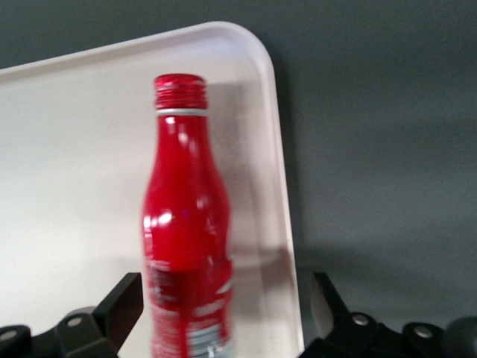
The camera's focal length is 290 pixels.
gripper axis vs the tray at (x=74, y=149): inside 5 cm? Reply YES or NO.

NO

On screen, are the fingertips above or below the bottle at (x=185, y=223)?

In the photo, the fingertips are below the bottle at (x=185, y=223).

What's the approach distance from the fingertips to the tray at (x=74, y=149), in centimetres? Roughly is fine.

I'd say 7 cm.

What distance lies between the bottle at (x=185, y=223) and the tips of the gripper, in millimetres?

36 mm from the fingertips.

